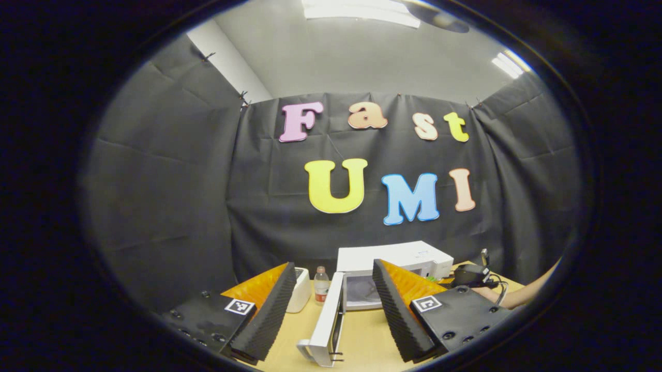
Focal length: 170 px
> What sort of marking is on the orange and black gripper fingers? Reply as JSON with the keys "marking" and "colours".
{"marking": "square printed tag", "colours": ["black", "white"]}
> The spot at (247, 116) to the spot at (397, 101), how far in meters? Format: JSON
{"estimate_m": 1.107}
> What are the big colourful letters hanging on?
The letters are on a black cloth backdrop behind the table.
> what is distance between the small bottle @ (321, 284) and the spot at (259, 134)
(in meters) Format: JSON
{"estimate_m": 1.065}
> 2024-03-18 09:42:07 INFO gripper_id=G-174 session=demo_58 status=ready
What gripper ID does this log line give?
The log line gives the gripper ID as G-174.
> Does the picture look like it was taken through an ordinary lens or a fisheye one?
It looks like a fisheye lens, with a rounded view surrounded by black edges.
